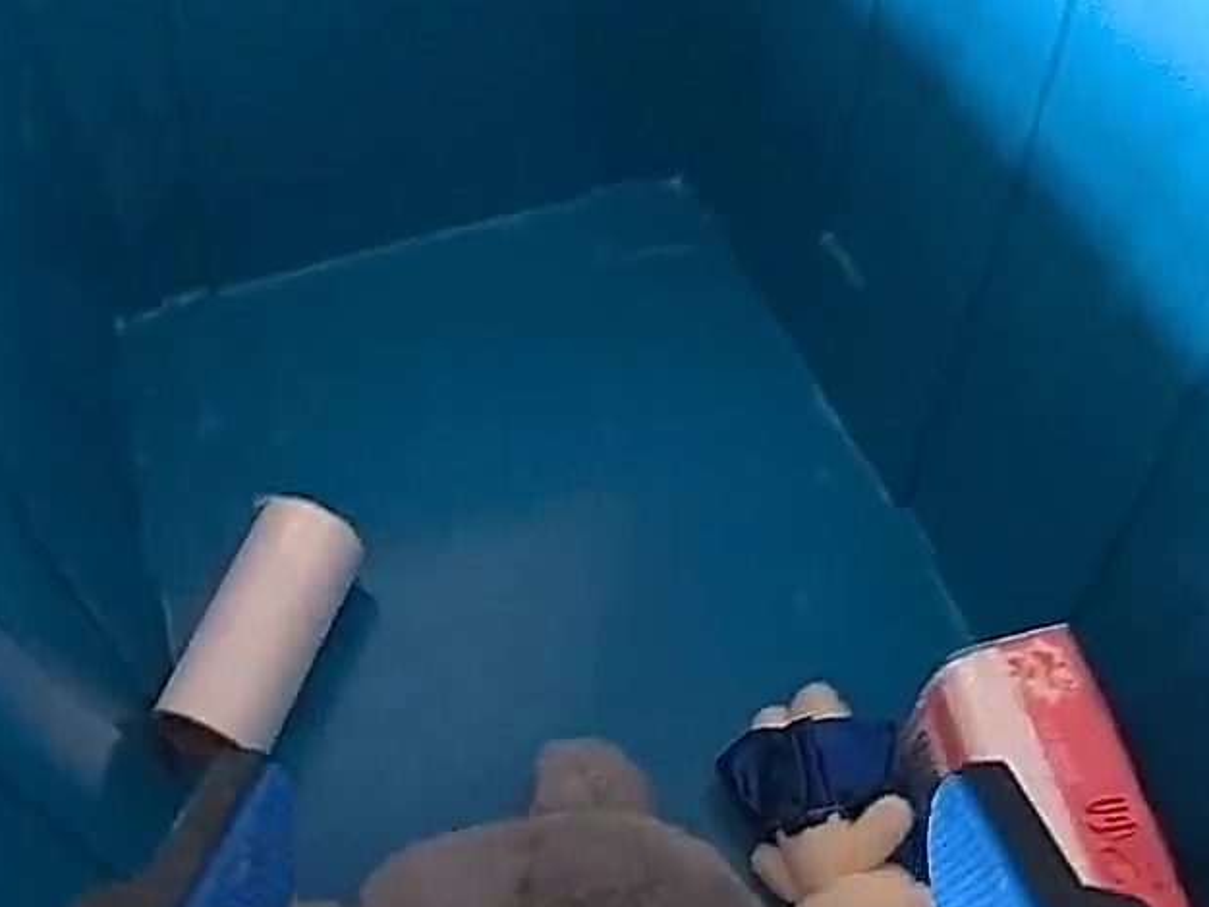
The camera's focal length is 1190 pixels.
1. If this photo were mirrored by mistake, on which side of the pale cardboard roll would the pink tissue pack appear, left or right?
left
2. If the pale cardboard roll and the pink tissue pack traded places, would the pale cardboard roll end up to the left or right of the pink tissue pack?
right
